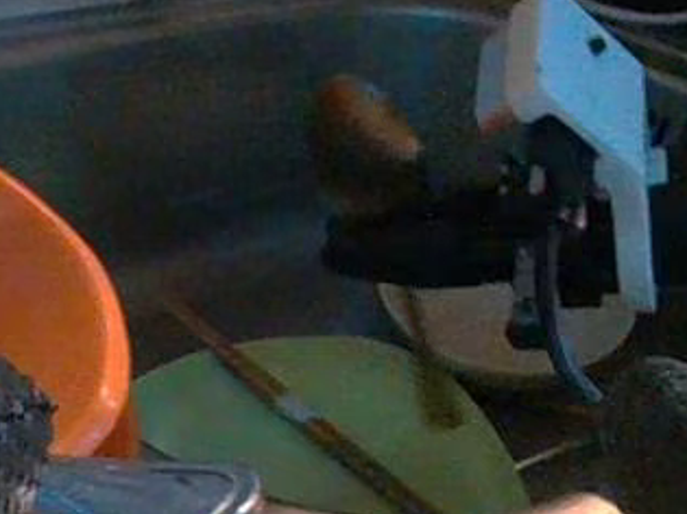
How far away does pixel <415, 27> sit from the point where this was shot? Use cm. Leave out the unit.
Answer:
62.1
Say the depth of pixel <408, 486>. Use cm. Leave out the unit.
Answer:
45.2
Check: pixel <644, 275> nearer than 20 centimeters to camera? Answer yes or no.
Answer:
no
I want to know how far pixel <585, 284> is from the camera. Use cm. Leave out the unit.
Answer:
31.3
